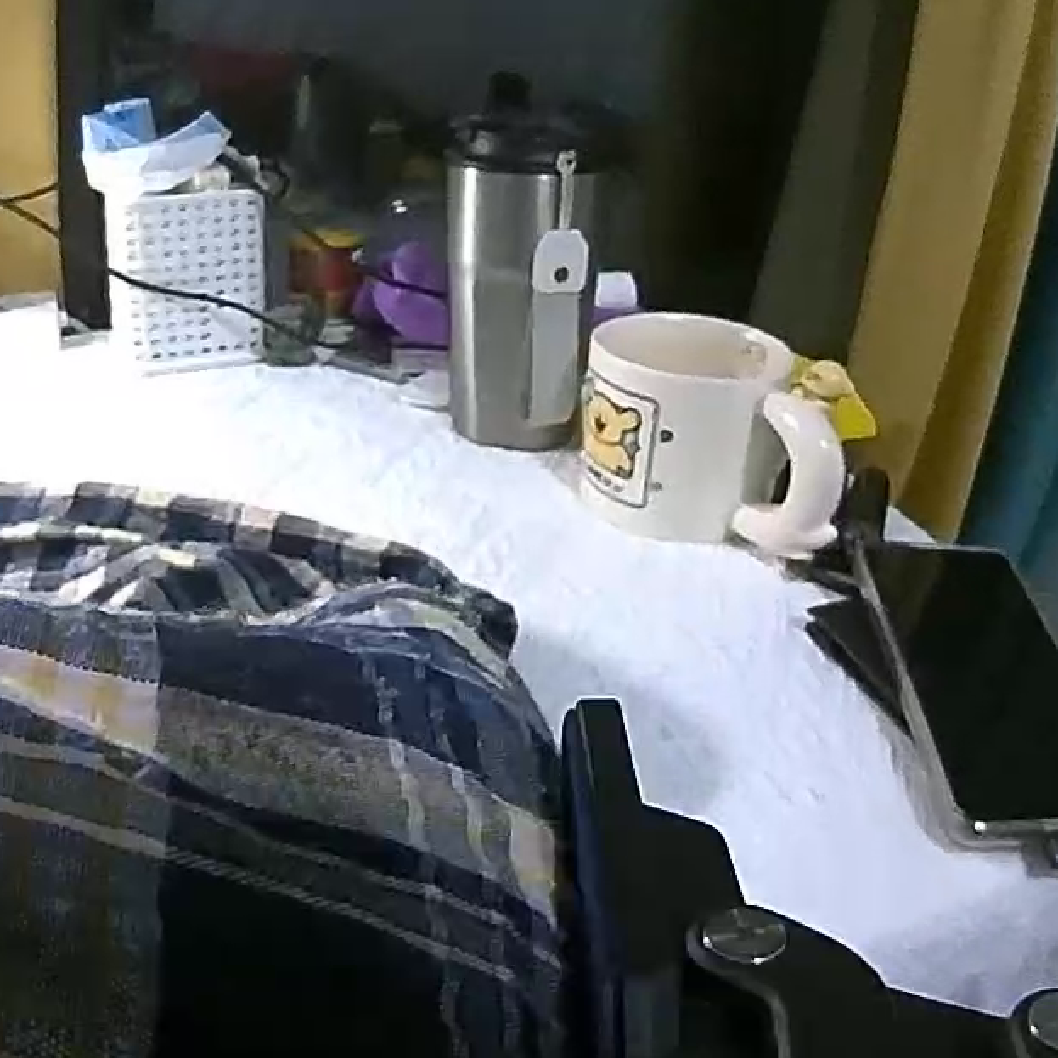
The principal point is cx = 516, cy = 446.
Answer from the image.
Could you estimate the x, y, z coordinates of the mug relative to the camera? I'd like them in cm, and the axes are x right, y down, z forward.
(8.0, -2.2, 45.4)
